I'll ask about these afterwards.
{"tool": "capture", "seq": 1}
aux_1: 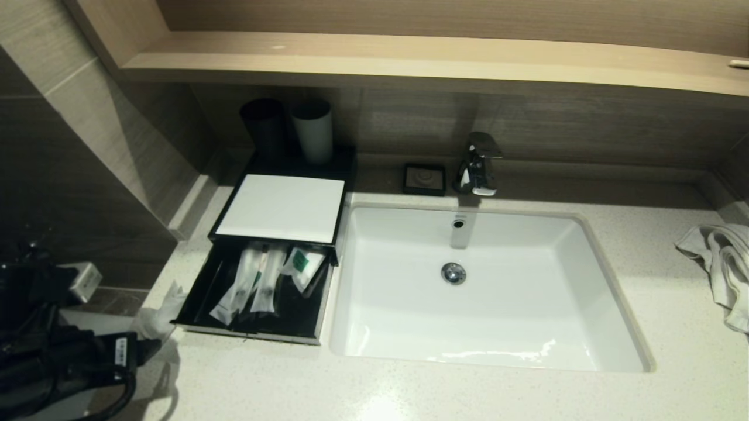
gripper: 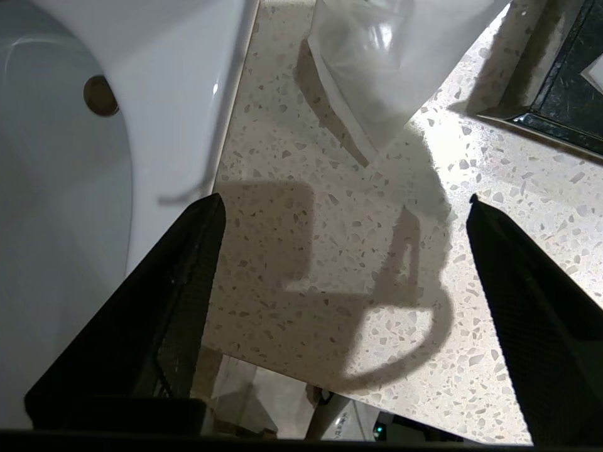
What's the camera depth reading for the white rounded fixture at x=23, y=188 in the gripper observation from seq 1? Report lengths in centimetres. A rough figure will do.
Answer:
95 centimeters.
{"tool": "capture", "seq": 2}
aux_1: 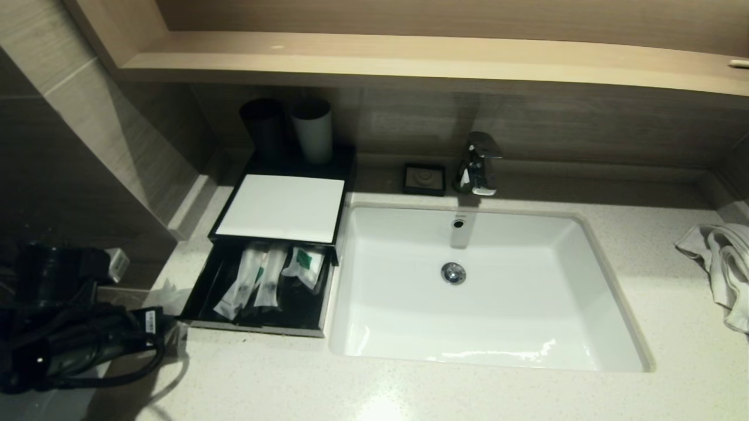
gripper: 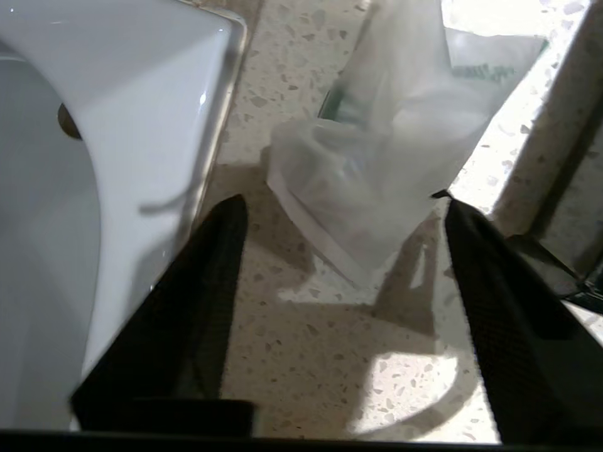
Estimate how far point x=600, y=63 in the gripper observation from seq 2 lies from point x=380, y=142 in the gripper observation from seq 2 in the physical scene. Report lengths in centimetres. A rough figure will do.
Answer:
8 centimeters.
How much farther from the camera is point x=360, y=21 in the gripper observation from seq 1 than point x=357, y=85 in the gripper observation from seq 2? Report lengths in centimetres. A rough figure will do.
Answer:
4 centimeters.
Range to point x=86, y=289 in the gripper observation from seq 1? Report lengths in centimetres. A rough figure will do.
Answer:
98 centimeters.
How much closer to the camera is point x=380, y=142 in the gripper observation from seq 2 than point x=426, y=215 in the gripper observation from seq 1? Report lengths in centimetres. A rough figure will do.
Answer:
6 centimeters.
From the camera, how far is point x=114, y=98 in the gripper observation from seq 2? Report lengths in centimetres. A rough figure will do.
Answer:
38 centimeters.
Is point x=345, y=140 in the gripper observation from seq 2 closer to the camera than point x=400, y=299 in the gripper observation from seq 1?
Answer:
Yes.
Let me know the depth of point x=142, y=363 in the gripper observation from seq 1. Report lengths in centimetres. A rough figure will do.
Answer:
7 centimeters.
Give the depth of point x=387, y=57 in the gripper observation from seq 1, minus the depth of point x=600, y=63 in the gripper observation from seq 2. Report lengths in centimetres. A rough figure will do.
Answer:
4 centimeters.
